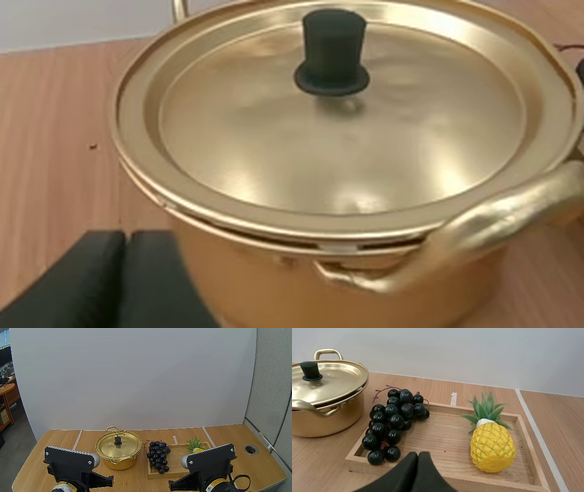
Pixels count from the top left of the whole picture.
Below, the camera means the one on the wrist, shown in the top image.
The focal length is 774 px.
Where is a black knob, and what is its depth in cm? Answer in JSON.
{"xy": [335, 50], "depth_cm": 27.1}
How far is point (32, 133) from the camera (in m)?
0.416
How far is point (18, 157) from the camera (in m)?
0.397
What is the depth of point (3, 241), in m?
0.343
